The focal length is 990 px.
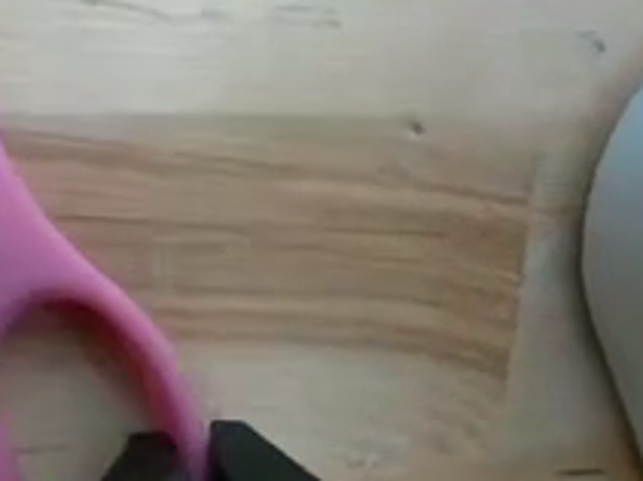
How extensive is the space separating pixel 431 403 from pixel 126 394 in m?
0.037

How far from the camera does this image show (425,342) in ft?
0.377

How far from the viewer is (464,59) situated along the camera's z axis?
0.358 feet

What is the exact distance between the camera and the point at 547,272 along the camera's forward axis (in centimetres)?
12.2

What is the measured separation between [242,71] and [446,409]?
0.048 meters

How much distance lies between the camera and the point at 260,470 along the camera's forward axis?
0.090 m

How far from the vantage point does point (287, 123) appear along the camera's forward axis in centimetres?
10.0

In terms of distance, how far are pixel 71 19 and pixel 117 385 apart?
36mm

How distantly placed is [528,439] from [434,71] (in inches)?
1.89

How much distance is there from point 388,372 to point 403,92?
0.030 m

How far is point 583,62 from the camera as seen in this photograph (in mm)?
117

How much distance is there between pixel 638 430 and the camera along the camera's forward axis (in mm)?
137

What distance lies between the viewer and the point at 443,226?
4.43 inches

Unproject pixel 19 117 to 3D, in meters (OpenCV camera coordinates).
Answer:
(-0.027, -0.011, 0.085)

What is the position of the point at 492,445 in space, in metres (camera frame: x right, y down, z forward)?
(0.019, 0.025, 0.124)

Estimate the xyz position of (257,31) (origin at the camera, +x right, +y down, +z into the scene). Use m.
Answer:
(-0.007, -0.020, 0.096)

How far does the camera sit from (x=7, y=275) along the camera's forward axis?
86mm

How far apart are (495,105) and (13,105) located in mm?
53
